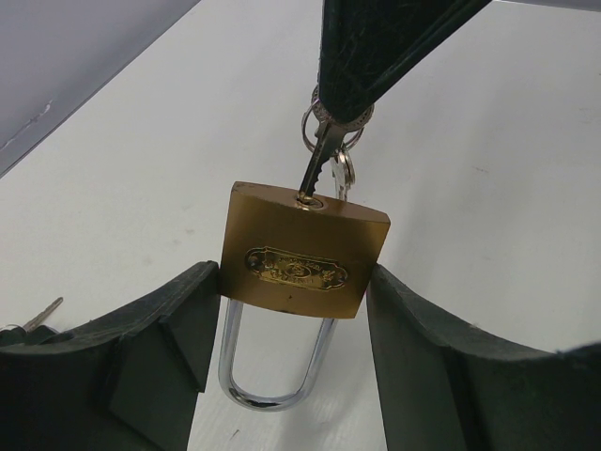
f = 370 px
How much distance separates the camera from point [151, 22]?
(1) 57.1 cm
(2) 104.8 cm
Answer: 1
Check: point [256, 115] nearer than 20 cm to camera?
(1) Yes
(2) No
Answer: 2
Find the distance between point [472, 196] and the camera.
(1) 33.4 cm
(2) 19.1 cm
Answer: 1
Which is at less depth: point [363, 161] or point [170, 417]?
(1) point [170, 417]
(2) point [363, 161]
Answer: 1
What is the depth value of point [244, 338]?
(1) 10.1 cm
(2) 14.4 cm
(3) 29.0 cm
(4) 20.4 cm
Answer: 3
Tell me how far it is between point [256, 115] and point [374, 181].
(1) 16.6 cm
(2) 32.0 cm
Answer: 1
